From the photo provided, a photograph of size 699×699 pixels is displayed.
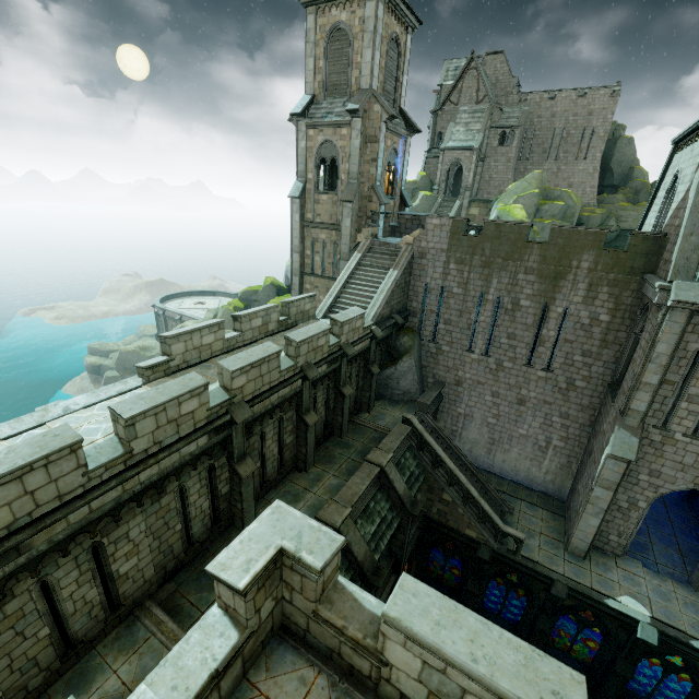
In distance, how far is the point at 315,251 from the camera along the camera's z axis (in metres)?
25.2

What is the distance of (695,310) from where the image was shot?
12.5 meters

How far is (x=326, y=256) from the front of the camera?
24.8 metres

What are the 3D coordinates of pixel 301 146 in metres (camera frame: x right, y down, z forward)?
(-3.15, -13.42, 23.16)

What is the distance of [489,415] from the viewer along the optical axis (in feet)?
69.1

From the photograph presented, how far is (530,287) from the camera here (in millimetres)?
18281

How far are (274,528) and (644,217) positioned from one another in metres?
25.5

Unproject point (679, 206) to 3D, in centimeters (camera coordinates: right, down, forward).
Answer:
(1355, -585, 1434)

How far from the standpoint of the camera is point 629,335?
53.9 ft

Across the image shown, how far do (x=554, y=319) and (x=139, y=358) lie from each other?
45.7 m

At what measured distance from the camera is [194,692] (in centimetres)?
379

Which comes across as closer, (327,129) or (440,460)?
(440,460)

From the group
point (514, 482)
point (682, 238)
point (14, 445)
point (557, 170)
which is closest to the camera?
point (14, 445)

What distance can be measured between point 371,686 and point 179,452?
6880mm

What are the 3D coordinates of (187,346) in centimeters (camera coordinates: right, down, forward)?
(-585, -10, 1260)

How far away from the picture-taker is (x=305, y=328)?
1353cm

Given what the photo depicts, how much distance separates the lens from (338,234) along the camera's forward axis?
936 inches

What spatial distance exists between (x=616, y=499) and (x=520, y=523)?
4574 mm

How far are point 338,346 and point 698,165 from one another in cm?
1574

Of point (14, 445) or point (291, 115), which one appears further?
point (291, 115)

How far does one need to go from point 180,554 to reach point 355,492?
5.98m

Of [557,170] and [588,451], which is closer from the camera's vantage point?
[588,451]

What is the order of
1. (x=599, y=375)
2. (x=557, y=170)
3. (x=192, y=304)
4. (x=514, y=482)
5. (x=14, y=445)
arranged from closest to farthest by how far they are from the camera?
(x=14, y=445), (x=599, y=375), (x=514, y=482), (x=557, y=170), (x=192, y=304)
